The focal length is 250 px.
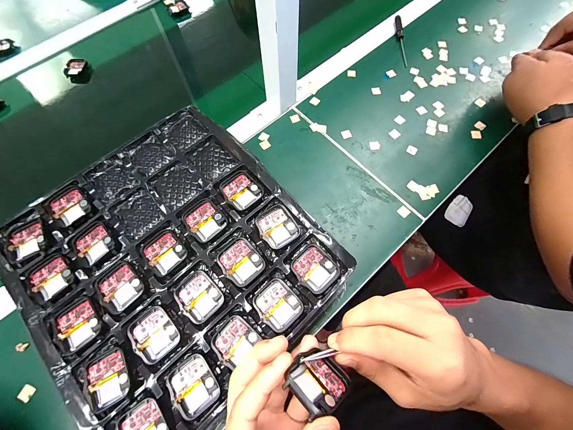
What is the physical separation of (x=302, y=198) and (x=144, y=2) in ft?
1.994

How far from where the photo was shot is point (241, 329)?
239 millimetres

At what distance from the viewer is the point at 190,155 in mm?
305

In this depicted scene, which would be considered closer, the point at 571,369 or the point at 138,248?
the point at 138,248

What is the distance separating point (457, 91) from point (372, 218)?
1.038 ft

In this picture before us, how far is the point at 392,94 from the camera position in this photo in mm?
479

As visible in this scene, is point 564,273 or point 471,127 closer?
point 564,273

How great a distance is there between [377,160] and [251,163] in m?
0.239

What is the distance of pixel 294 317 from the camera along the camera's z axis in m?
0.242

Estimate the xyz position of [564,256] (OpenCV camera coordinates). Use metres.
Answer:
(0.372, 0.055, 0.340)

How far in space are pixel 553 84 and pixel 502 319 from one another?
1212mm

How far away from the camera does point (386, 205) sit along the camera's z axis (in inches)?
15.72

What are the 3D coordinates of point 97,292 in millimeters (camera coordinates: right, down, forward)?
(-181, 74, 243)

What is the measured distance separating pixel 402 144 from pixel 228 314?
0.390 meters

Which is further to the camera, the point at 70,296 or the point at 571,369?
the point at 571,369

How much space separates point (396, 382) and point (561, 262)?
1.107ft

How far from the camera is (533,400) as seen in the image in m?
0.234

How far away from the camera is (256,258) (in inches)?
10.09

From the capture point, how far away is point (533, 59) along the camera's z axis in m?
0.367

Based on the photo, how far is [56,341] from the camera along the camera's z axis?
22.8cm

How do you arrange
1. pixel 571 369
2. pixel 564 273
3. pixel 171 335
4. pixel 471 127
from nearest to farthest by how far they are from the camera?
1. pixel 171 335
2. pixel 564 273
3. pixel 471 127
4. pixel 571 369

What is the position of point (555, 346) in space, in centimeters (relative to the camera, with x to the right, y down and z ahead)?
(113.2, 55.2, 106.9)

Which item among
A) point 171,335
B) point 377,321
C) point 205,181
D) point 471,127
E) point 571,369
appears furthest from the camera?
point 571,369
